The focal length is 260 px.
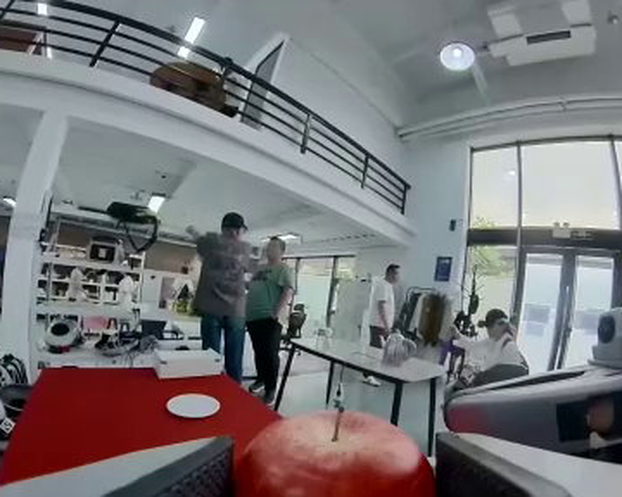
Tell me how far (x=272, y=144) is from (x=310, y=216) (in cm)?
165.2

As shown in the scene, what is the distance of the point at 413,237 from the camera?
4.930 metres

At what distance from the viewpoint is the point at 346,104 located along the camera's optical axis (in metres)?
4.419

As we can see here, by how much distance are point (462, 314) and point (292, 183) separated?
10.530 feet

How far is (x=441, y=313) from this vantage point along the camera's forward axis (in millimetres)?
3835

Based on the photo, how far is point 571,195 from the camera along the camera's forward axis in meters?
3.232

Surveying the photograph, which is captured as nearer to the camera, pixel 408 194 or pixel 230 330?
pixel 230 330

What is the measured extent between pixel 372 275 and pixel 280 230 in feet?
7.191

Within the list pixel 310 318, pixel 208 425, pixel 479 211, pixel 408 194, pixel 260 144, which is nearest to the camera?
pixel 208 425

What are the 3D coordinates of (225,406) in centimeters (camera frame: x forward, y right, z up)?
(69.6, -27.9, -47.6)

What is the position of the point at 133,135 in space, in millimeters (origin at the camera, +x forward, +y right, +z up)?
(2222, -1627, 1108)

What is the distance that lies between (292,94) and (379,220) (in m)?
2.331

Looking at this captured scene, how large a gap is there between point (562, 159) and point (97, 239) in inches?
260.01

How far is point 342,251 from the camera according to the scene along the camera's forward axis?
607.8cm

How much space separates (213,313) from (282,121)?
258.9 centimetres

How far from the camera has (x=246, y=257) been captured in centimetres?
219.1

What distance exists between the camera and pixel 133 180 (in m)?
3.806

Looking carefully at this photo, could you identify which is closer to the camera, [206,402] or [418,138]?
[206,402]

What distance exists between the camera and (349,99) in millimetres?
4487

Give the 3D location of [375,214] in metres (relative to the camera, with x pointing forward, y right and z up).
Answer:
(4.228, 1.040, 0.568)

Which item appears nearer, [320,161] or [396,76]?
[320,161]

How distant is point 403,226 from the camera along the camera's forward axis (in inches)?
183.54

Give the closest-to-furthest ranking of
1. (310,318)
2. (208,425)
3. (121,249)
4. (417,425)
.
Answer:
(208,425) < (417,425) < (121,249) < (310,318)
